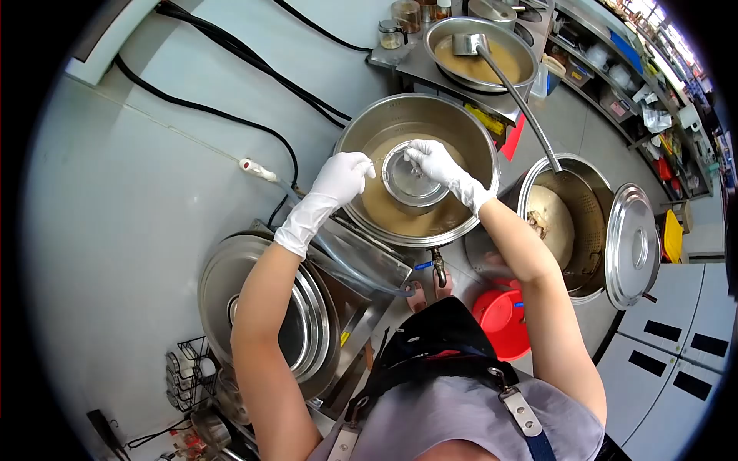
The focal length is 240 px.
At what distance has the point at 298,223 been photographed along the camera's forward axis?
283 millimetres

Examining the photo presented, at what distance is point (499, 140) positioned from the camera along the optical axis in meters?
0.70

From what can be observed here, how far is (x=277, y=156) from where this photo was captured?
0.61m

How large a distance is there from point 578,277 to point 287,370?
3.015 feet

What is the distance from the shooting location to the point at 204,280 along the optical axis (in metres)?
0.50

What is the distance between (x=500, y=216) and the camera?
0.33 meters

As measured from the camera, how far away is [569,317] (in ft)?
0.75

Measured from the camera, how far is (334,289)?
61.3 cm

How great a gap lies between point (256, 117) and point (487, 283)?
4.444ft

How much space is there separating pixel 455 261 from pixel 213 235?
1.19 meters

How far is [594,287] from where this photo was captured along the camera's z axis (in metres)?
0.53

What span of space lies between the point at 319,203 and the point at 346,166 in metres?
0.07

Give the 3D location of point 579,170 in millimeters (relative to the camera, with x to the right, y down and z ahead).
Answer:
(646, -238, 554)

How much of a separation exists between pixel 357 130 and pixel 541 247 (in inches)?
22.26

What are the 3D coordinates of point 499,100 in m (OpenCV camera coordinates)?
(0.357, -0.437, 0.568)

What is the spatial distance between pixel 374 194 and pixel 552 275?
0.73 metres

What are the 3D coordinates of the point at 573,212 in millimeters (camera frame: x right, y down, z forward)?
(750, -121, 709)

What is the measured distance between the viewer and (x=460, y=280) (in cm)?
131.9
